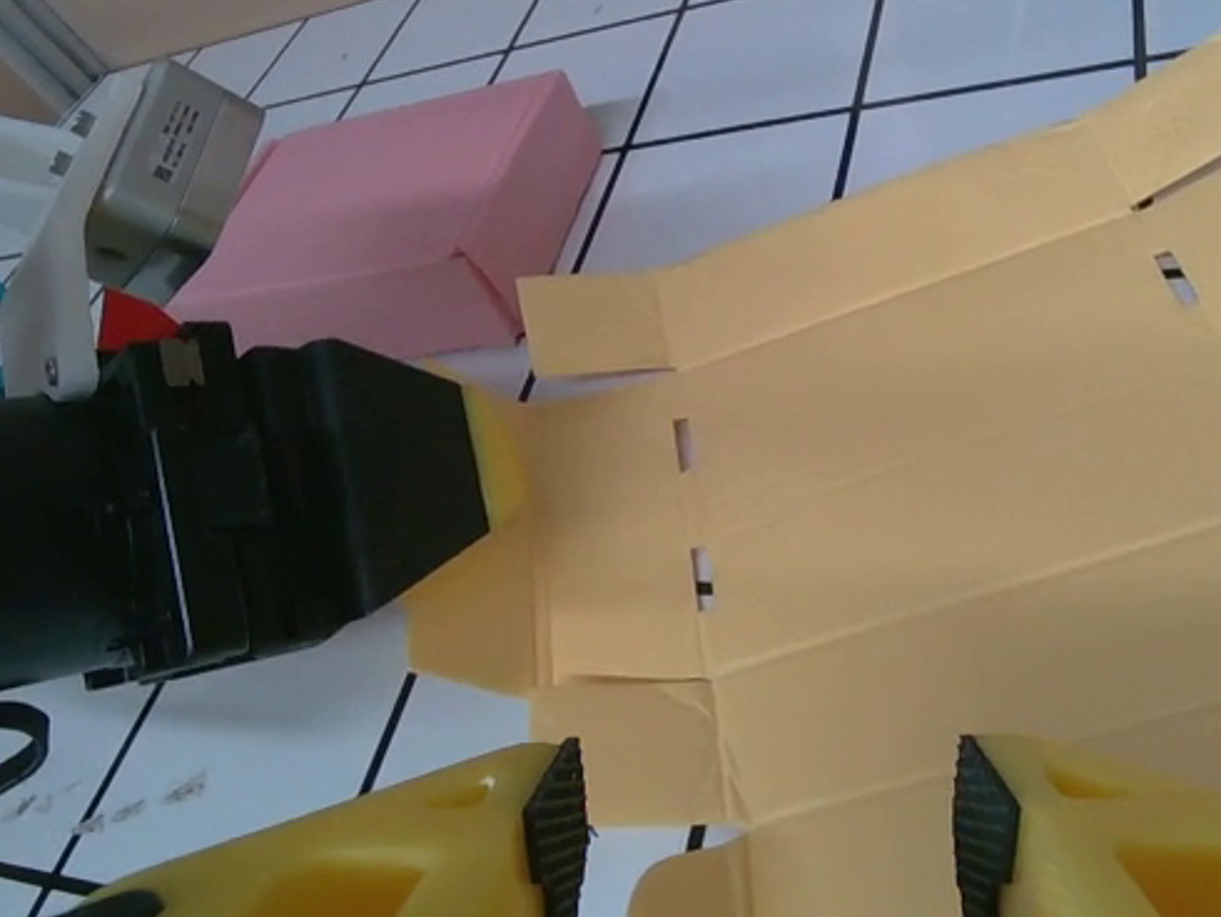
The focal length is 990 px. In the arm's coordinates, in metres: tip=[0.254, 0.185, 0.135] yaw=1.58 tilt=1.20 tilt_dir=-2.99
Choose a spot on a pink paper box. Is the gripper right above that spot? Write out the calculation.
Pink paper box: pixel (384, 230)
Spot straight below the gripper: below the picture
Offset right in the picture: about -0.168 m
Offset up in the picture: about 0.252 m
Picture right, in the arm's axes = (cos(yaw), sin(yaw)) = (cos(1.58), sin(1.58)) = (-0.009, 1.000)
Picture up, in the arm's axes = (-sin(yaw), cos(yaw)) = (-1.000, -0.009)
Move = offset right * picture right + offset up * picture up = -0.168 * (-0.009, 1.000) + 0.252 * (-1.000, -0.009) = (-0.250, -0.170) m
New position = tip + move = (0.254, 0.185) + (-0.250, -0.170) = (0.004, 0.015) m
Length of the move = sqrt((-0.250)^2 + (-0.170)^2) = 0.302 m
Lined up (within 0.02 m)? 0.302 >= 0.02, so no
